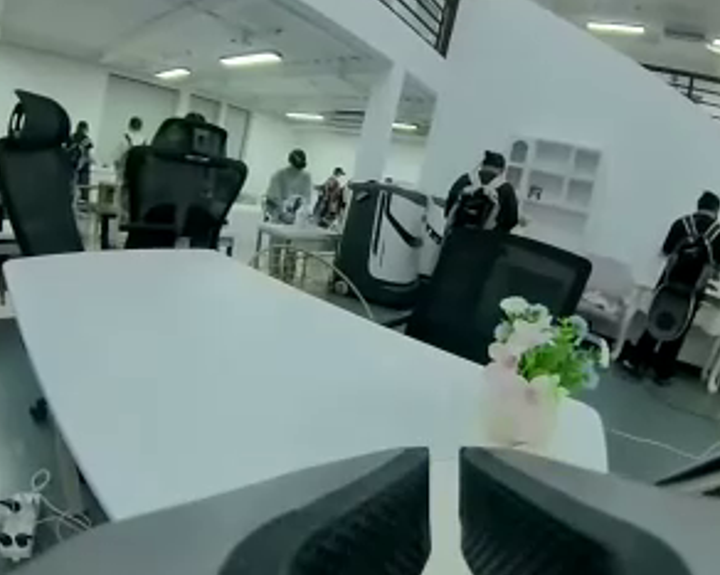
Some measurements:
[INFO] point x=499, y=292 distance from viewpoint (centimeters): 107
[INFO] closer: point x=548, y=97 or point x=299, y=430: point x=299, y=430
[INFO] point x=193, y=25 range from camera (centimeters): 369
[INFO] depth of point x=491, y=309 (centimeters): 107
[INFO] lens-to-point x=437, y=287 distance (centimeters): 118
[INFO] estimated 3D distance, point x=193, y=25 to point x=299, y=430 (centimeters): 491
